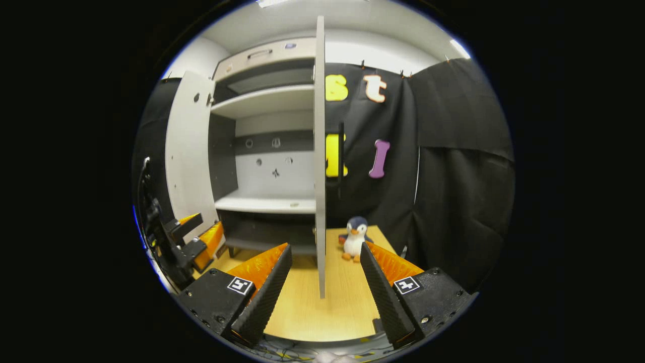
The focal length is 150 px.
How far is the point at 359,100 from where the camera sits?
82.4cm

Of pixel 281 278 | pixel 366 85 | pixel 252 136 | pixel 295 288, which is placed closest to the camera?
pixel 281 278

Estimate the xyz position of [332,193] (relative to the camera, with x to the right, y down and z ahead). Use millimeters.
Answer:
(61, 1, 996)

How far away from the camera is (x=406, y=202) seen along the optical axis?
40.85 inches

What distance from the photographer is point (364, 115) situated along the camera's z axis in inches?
33.53

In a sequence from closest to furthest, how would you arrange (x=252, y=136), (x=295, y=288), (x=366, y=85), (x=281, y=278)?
(x=281, y=278) < (x=295, y=288) < (x=252, y=136) < (x=366, y=85)

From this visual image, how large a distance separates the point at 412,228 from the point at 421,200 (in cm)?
28.1

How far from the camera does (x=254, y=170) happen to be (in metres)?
0.635

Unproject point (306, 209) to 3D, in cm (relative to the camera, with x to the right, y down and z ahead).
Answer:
(-5.1, 5.4, 45.9)

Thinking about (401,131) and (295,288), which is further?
(401,131)

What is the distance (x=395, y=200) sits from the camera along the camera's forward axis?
1038mm

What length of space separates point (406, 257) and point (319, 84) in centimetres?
149.8

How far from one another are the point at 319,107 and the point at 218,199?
58.0cm

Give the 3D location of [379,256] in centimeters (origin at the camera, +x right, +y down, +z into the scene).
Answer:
(4.9, 6.1, 11.4)

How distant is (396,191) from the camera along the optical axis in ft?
3.337

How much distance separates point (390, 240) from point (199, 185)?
4.471 feet

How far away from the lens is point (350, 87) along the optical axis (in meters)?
0.791

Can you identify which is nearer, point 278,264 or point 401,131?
point 278,264

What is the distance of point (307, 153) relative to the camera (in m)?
0.617

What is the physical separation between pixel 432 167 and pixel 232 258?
52.36 inches

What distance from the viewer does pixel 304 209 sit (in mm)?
459

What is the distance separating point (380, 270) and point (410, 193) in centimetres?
111.6
